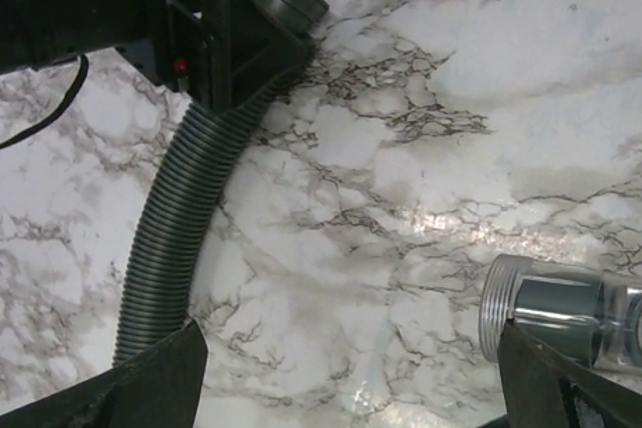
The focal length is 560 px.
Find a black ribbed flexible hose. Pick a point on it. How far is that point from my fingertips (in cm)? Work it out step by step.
Where the fingertips would meet: pixel (350, 343), depth: about 14.9 cm
Black ribbed flexible hose: pixel (207, 147), depth: about 38.4 cm
Ahead = object depth - fingertip depth = 38.4 - 14.9 = 23.5 cm
Right of the fingertips: about -10.9 cm
Down from the fingertips: about -10.6 cm
Straight-line distance = sqrt(ahead^2 + right^2 + down^2) = sqrt(23.5^2 + (-10.9)^2 + (-10.6)^2) = 28.0 cm
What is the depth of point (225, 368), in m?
0.414
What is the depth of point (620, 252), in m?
0.294
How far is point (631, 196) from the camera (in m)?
0.293
